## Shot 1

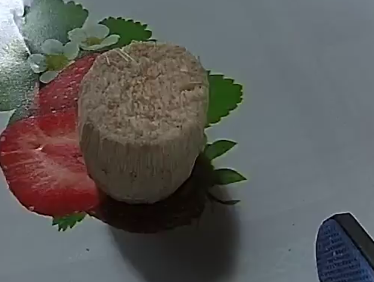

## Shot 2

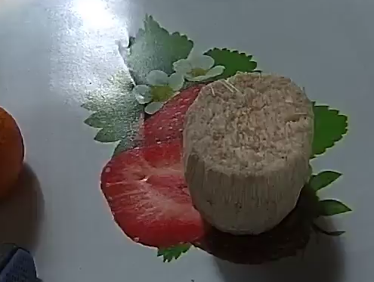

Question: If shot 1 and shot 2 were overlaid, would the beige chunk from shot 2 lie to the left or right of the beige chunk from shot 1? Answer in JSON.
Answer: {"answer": "right"}

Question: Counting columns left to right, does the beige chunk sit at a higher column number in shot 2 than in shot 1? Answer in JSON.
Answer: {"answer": "yes"}

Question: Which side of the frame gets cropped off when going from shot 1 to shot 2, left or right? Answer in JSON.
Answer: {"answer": "right"}

